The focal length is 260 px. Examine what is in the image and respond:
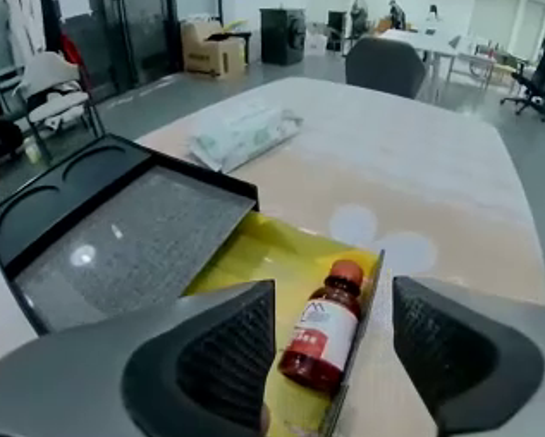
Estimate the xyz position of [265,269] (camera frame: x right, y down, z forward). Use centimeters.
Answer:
(-0.9, 5.9, 31.0)

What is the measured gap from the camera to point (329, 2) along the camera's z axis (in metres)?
5.021

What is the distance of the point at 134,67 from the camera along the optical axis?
2978mm

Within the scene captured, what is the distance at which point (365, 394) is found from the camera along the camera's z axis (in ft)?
0.687

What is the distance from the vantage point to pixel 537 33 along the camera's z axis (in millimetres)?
3101

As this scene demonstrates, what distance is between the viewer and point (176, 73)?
353.1 cm

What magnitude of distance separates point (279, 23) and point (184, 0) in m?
1.505

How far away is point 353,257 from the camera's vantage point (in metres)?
0.268

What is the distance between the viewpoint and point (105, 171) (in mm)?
301

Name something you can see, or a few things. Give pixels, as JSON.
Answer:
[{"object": "bottle", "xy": [324, 331]}]

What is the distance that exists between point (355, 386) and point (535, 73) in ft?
13.774

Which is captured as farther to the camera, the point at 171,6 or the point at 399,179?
the point at 171,6

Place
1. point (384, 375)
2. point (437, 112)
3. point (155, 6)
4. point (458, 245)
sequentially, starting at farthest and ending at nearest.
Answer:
point (155, 6), point (437, 112), point (458, 245), point (384, 375)

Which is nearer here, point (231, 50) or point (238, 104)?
point (238, 104)

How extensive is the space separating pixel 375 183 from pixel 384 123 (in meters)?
0.237

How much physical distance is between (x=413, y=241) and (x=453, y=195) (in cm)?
13.6

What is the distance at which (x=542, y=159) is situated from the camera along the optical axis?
168.4 cm

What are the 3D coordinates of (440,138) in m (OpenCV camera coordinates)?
(0.374, -0.168, 0.481)
